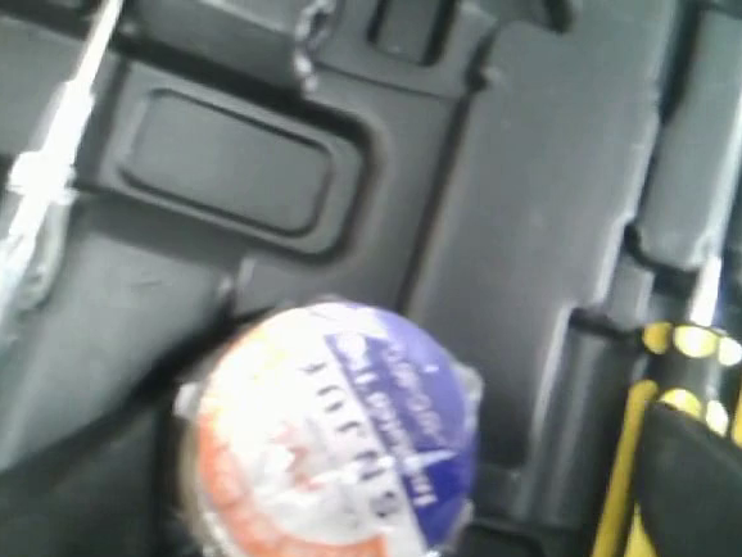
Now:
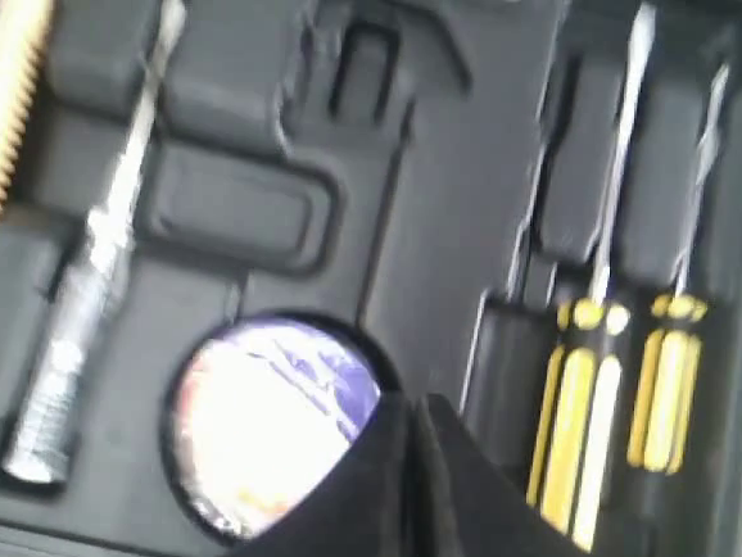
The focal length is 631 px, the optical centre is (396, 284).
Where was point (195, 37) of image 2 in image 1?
out of view
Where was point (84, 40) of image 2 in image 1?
out of view
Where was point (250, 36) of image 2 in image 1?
out of view
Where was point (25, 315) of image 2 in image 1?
out of view
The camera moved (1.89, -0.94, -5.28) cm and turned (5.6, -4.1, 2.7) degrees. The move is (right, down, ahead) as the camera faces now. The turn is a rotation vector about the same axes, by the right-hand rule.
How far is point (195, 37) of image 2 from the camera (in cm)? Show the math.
Same point in image 1: out of view, so can't triangulate
Depth by eye ~ 18.9 cm
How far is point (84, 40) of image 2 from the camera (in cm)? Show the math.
Same point in image 1: out of view, so can't triangulate
Depth by eye ~ 18.6 cm
